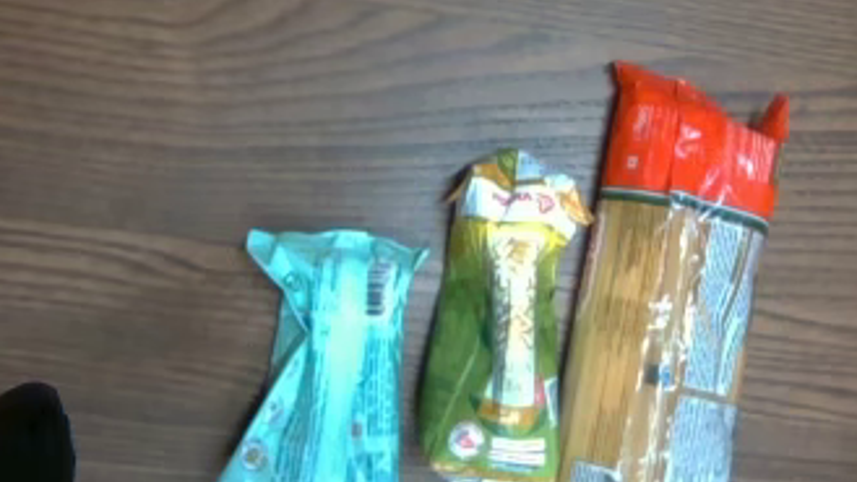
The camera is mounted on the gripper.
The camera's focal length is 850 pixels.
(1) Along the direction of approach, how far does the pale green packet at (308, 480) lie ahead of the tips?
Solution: 6.8 inches
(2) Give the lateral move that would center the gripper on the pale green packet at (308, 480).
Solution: 3.0 inches to the left
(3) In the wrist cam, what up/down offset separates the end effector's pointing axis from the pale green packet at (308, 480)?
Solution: 7.9 inches down
